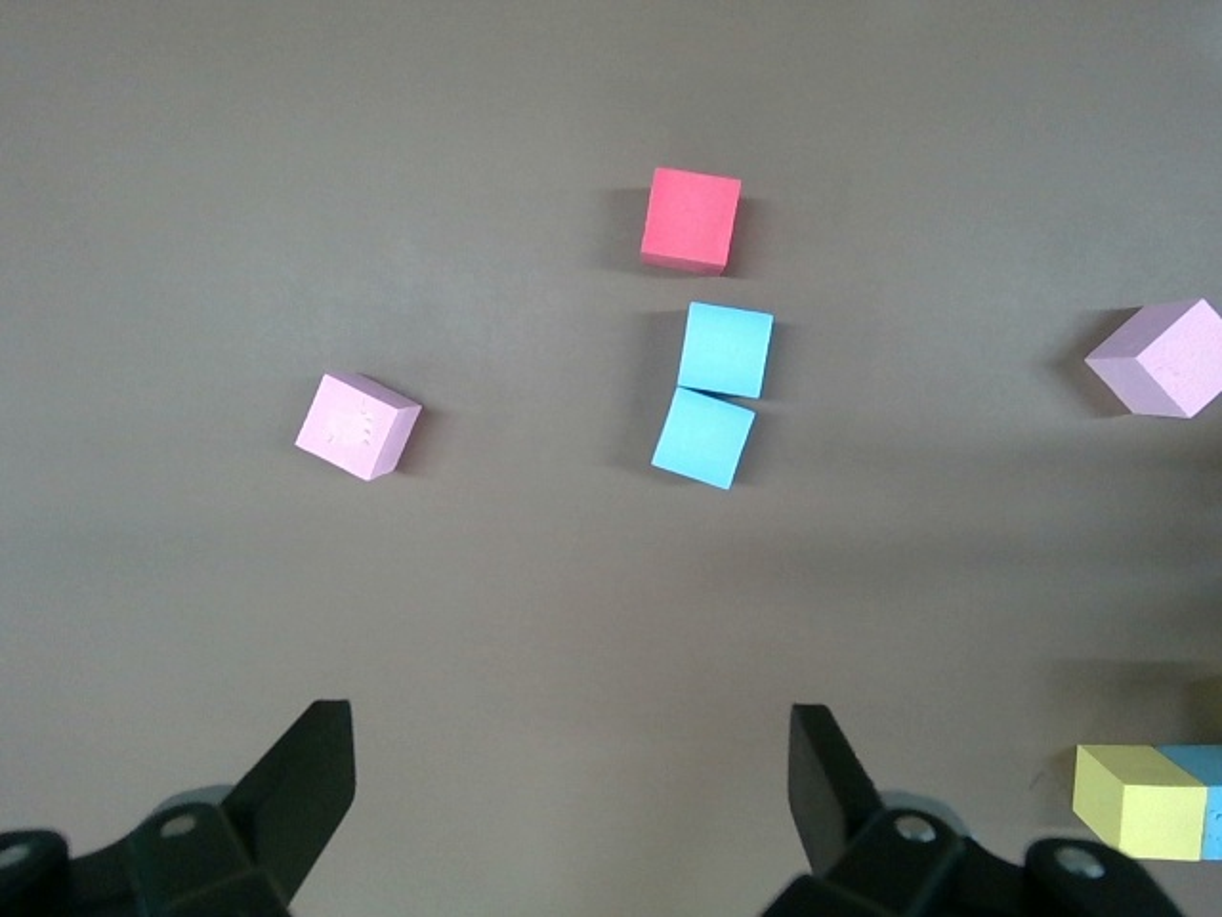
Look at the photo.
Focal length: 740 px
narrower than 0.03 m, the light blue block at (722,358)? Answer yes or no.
no
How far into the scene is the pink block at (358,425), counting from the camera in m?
Looks like 0.553 m.
